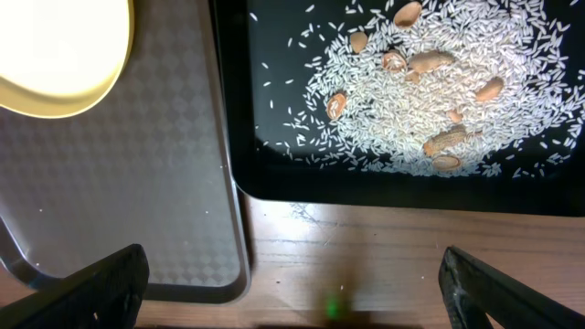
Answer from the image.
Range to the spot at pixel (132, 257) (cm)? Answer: Around 9.1 cm.
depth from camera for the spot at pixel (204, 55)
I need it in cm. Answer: Roughly 23.0 cm from the viewpoint.
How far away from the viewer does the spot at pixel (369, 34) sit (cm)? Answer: It's roughly 20.9 cm from the lens.
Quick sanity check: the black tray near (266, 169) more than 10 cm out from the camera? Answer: Yes
